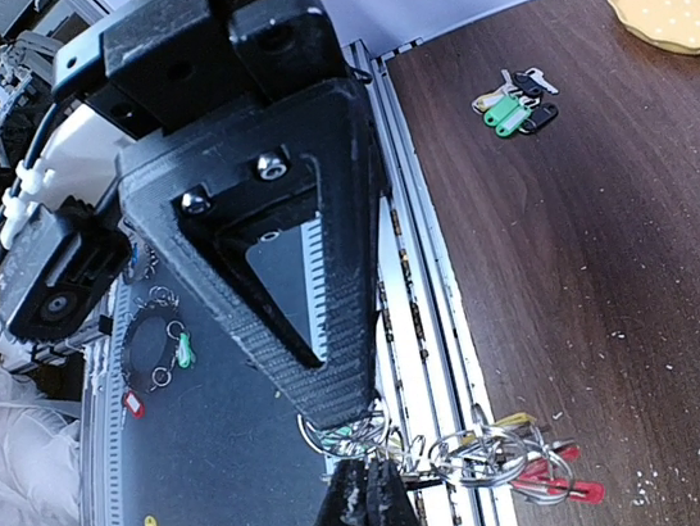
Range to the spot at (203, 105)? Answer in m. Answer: It's 0.094 m away.
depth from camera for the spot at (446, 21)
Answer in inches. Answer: Maybe 23.4 in.
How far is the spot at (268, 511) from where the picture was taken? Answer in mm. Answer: I'd say 386 mm.
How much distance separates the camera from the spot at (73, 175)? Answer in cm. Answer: About 11.6 cm from the camera.
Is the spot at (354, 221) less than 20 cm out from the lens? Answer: Yes.
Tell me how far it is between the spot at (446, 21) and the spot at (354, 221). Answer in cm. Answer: About 63.5 cm, straight-line.
